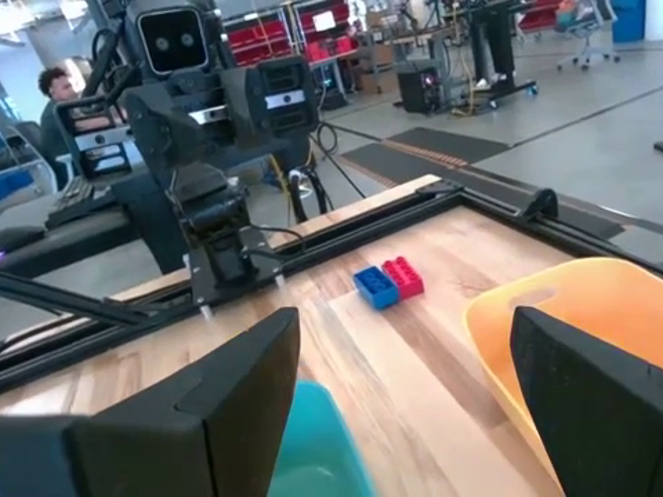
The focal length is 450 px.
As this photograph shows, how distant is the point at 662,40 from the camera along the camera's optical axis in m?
4.826

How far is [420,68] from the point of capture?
4.697 meters

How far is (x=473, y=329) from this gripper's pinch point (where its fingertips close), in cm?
25.5

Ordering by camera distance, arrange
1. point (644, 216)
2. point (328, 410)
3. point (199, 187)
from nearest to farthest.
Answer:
1. point (328, 410)
2. point (199, 187)
3. point (644, 216)

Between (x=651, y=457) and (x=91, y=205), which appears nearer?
(x=651, y=457)

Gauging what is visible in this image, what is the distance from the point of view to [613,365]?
7.0 cm

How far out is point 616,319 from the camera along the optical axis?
1.151 ft

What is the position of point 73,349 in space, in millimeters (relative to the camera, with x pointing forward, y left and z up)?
(597, 330, -131)

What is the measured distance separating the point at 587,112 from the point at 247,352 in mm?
4228

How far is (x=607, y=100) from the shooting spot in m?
3.676

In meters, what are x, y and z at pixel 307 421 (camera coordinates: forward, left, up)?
(0.330, 0.017, -0.128)

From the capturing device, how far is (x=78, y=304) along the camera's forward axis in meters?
0.577

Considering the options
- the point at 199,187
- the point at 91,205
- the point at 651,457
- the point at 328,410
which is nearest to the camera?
the point at 651,457

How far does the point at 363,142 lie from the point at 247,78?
425.9cm

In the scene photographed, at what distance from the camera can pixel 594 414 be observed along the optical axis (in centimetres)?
7.0

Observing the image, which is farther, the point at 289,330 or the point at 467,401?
the point at 467,401

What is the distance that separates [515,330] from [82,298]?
60.0 cm

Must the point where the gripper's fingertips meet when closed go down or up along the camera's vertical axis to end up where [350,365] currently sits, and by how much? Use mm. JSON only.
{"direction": "down", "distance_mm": 98}

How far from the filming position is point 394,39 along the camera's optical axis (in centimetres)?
475.4

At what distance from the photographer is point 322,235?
2.300ft

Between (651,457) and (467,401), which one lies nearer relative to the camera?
(651,457)

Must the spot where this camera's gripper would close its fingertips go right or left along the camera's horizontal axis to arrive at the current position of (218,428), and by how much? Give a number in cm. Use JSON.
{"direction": "left", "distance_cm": 3.5}

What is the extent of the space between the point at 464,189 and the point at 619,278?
0.383 meters

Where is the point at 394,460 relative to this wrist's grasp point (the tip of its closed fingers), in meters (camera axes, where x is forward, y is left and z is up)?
(0.229, -0.029, -0.144)

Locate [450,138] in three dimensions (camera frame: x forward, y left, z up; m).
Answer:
(3.872, -1.058, 0.969)

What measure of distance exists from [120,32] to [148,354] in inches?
14.54

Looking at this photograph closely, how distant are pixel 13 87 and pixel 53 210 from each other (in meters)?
4.431
